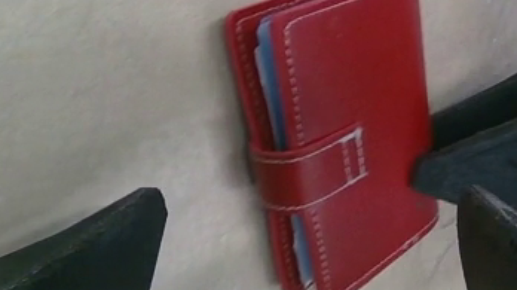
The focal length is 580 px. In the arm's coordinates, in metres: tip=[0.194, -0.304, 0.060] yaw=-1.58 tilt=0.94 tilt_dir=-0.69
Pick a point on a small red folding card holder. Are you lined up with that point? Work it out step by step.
Small red folding card holder: at (340, 131)
Spot straight below the gripper: (212, 163)
Offset right in the image ≈ 0.032 m
Offset up in the image ≈ 0.010 m
Image right, in the arm's axes = (cos(yaw), sin(yaw)) = (cos(-1.58), sin(-1.58)) = (-0.009, -1.000)
Image up, in the arm's axes = (-sin(yaw), cos(yaw)) = (1.000, -0.009)
Move = offset right × image right + offset up × image up = 0.032 × (-0.009, -1.000) + 0.010 × (1.000, -0.009) = (0.010, -0.032) m
Goal = tip + move = (0.194, -0.304) + (0.010, -0.032) = (0.204, -0.336) m
Distance to move = √(0.010² + (-0.032)²) = 0.034 m
Lined up (within 0.02 m)? 0.034 ≥ 0.02, so no
